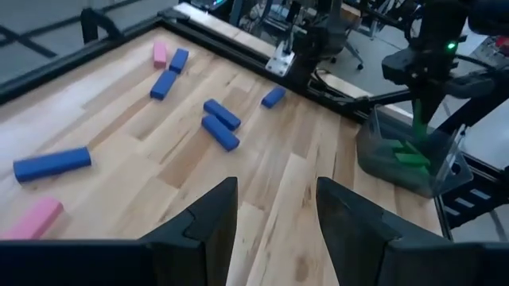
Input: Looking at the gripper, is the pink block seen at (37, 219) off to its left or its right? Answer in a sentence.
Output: Relative to the end effector, the pink block seen at (37, 219) falls on the left.
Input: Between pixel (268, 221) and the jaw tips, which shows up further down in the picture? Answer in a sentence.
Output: In the picture, pixel (268, 221) appears further down.
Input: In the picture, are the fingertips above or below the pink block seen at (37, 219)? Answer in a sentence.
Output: The fingertips appear above the pink block seen at (37, 219) in the picture.
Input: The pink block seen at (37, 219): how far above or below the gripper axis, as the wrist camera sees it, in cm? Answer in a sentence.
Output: Seen from the wrist camera, the pink block seen at (37, 219) sits off the gripper axis vertically, at 11.1 cm down.
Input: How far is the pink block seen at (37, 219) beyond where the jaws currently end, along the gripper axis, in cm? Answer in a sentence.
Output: The approach depth from the fingertips to the pink block seen at (37, 219) is about 13.0 cm.
